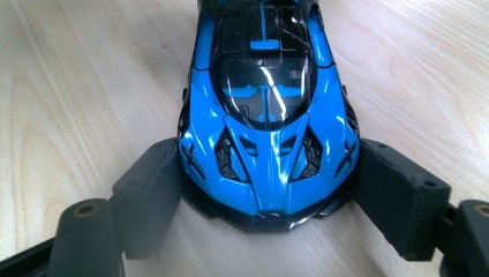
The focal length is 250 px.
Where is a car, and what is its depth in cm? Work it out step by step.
Position in the image: (269, 133)
Edge pixels: (180, 115), (354, 115)
Size in the image = 354 - 180 = 174 px
Actual size ≈ 6.7 cm
Distance from the camera = focal length · actual size / size in the image = 250 · 6.7 / 174 = 9.6 cm
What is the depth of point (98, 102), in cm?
13.0
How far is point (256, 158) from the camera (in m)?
0.090
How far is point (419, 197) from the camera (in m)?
0.061
